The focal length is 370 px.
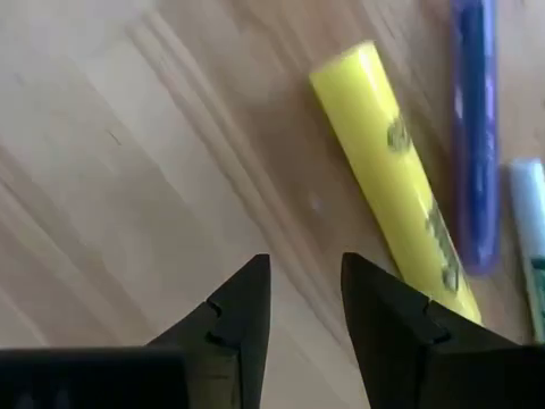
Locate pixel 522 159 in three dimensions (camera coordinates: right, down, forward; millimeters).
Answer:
(79, -14, 114)

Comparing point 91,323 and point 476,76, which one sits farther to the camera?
point 91,323

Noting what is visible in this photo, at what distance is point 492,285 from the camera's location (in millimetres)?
125

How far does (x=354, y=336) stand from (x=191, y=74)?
8.5cm

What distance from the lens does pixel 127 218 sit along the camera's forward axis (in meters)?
0.118

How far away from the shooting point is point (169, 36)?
0.105m

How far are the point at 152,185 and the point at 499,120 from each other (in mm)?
108

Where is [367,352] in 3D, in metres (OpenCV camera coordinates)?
(0.022, 0.034, 0.083)

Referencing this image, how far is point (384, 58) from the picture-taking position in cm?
10.6

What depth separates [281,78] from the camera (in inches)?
4.24

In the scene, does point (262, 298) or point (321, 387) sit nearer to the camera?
point (262, 298)

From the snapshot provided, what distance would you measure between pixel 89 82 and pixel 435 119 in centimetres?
10.4

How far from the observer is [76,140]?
0.112 meters

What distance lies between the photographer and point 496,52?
4.15 inches

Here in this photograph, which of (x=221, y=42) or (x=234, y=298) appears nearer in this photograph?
(x=234, y=298)

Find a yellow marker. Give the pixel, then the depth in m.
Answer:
[387,183], 0.104 m

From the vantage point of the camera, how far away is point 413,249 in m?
0.111

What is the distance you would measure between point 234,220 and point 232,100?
37 mm
